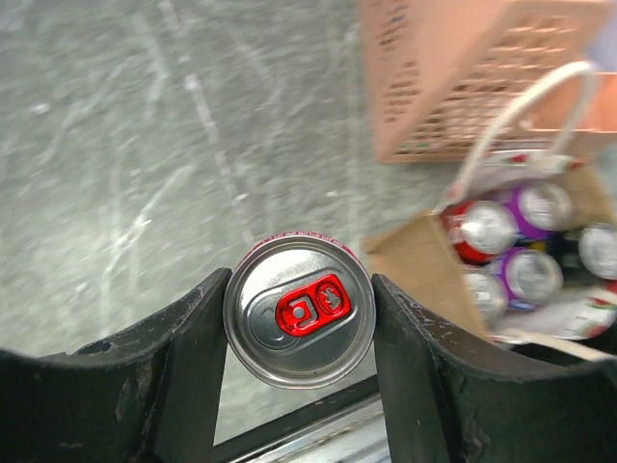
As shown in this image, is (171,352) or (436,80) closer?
(171,352)

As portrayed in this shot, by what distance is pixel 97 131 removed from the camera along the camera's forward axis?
448 mm

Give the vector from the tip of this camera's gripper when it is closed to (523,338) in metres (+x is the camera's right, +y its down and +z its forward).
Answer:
(0.184, 0.071, 0.173)

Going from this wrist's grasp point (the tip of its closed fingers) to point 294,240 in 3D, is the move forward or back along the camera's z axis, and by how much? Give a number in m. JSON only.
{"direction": "back", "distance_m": 0.023}

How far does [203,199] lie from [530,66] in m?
0.355

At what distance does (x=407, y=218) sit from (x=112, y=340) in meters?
0.445

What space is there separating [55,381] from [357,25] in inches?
23.42

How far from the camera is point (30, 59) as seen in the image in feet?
1.485

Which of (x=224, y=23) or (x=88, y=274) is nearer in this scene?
(x=88, y=274)

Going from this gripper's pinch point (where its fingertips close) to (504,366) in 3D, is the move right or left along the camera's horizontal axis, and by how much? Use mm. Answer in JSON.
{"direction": "right", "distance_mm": 33}

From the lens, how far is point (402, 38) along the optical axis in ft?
1.314

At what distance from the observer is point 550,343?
324mm

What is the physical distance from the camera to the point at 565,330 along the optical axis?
14.03 inches

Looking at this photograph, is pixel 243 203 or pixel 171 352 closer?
pixel 171 352

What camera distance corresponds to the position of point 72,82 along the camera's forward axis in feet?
1.494

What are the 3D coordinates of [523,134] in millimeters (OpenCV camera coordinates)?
(262, -120, 453)

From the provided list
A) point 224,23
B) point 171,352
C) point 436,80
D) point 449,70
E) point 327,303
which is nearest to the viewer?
point 171,352

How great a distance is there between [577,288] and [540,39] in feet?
0.807

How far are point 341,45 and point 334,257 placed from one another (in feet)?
1.597

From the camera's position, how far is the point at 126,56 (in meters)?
0.473

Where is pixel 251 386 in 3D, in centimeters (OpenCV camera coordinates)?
(-6.3, 17.0, 42.0)

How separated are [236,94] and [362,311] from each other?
0.431 metres

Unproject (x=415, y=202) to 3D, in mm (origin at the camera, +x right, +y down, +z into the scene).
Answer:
(143, -42, 497)

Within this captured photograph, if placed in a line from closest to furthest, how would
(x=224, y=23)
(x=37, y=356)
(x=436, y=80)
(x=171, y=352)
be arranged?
1. (x=171, y=352)
2. (x=436, y=80)
3. (x=37, y=356)
4. (x=224, y=23)

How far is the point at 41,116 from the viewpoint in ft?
1.448

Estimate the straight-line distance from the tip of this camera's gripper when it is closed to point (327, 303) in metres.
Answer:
0.027

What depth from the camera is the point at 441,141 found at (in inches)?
17.82
